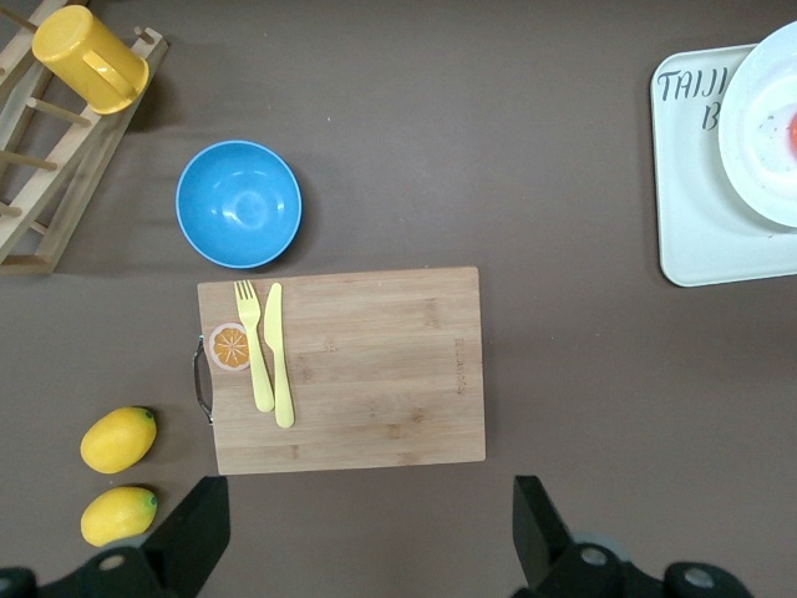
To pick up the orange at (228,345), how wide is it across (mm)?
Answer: 46
